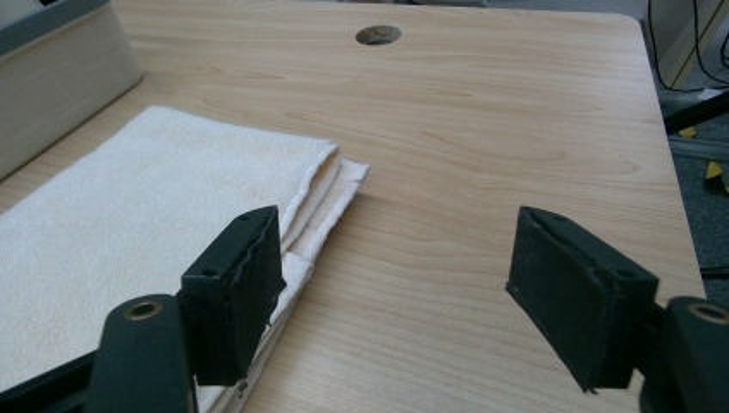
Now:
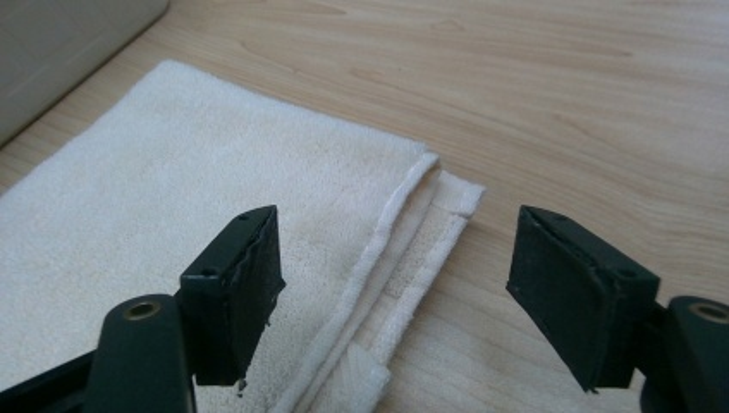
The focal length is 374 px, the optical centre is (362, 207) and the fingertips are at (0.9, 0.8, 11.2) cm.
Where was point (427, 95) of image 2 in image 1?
[339, 125]
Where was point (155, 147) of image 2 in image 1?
[149, 156]
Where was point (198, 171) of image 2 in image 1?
[180, 169]
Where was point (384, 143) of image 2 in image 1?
[305, 142]
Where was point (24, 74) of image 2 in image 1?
[28, 125]
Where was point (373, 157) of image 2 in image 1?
[299, 150]
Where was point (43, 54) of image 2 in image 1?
[44, 110]
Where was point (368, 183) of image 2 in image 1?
[295, 164]
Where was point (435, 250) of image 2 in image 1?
[339, 201]
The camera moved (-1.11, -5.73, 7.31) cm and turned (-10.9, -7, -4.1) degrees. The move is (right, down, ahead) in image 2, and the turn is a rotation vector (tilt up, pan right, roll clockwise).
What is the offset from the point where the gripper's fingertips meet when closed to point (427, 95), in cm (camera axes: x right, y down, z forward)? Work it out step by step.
Same point in image 1: (339, 125)
Lens distortion: small
With the camera's turn undone = (339, 125) rotated by (10.9, 7, 4.1) degrees = (394, 46)
Disparity in y = 46 - 95 = -49 px
Pixels from centre = 46 - 207 = -161 px
Depth = (focal length * move down - pixels from centre * move ahead) / disparity = (374 * (-5.73) - (-161) * 7.31) / (-49) = (-2143.02 - (-1176.91)) / (-49) = -966.11 / (-49) = 19.7 cm
Right of the camera = (x - centre x) * depth / focal length = (427 - 362) * 19.7 / 374 = 3.4 cm
Down from the camera = (y - centre y) * depth / focal length = (95 - 207) * 19.7 / 374 = -5.9 cm
From the fingertips = (right, down, depth) - fingertips = (3.4, -5.9, 19.7) - (0.9, 0.8, 11.2) = (2.5, -6.7, 8.5) cm
Between the fingers? no
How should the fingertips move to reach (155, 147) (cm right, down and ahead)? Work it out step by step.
Same point in image 1: (149, 156)
Lens distortion: small
With the camera's turn undone = (149, 156) rotated by (10.9, 7, 4.1) degrees = (204, 72)
Disparity in y = 72 - 147 = -75 px
Pixels from centre = 72 - 207 = -135 px
Depth = (focal length * move down - pixels from centre * move ahead) / disparity = (374 * (-5.73) - (-135) * 7.31) / (-75) = (-2143.02 - (-986.85)) / (-75) = -1156.17 / (-75) = 15.4 cm
Right of the camera = (x - centre x) * depth / focal length = (155 - 362) * 15.4 / 374 = -8.5 cm
Down from the camera = (y - centre y) * depth / focal length = (147 - 207) * 15.4 / 374 = -2.5 cm
From the fingertips = (right, down, depth) - fingertips = (-8.5, -2.5, 15.4) - (0.9, 0.8, 11.2) = (-9.4, -3.3, 4.2) cm
Between the fingers? no
